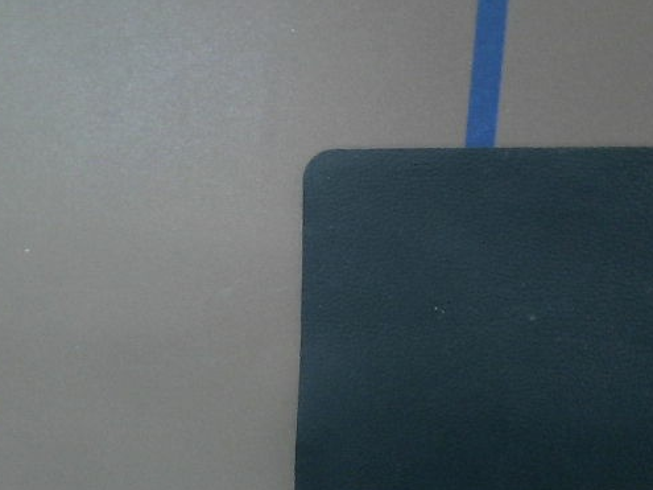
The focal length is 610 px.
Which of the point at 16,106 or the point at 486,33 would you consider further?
the point at 16,106

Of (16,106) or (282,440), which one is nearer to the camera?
(282,440)

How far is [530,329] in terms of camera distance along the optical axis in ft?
0.673

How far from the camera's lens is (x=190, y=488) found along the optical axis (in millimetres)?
243

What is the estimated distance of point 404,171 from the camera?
216 millimetres

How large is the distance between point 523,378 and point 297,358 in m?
0.080

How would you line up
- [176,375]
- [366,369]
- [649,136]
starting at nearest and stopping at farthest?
[649,136] → [366,369] → [176,375]

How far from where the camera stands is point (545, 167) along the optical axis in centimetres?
20.4

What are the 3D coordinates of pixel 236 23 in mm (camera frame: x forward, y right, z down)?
(231, -34, -84)

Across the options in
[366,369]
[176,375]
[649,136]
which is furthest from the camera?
[176,375]

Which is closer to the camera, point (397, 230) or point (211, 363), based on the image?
point (397, 230)

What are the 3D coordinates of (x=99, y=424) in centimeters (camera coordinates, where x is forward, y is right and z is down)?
(25.2, -9.4, 7.5)

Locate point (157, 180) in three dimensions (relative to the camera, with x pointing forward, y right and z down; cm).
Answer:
(24.2, -6.7, -2.6)

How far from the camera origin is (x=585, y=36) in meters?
0.200

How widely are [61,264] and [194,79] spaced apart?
3.76 inches

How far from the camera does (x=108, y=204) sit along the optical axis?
0.812 feet

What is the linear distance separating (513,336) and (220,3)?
0.162 meters

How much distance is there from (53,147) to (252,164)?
8.9 cm

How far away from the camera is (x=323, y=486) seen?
0.227m

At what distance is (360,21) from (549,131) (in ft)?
0.249

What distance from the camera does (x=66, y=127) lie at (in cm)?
25.1

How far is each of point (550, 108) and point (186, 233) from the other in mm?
140

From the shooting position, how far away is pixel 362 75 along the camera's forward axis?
0.219m
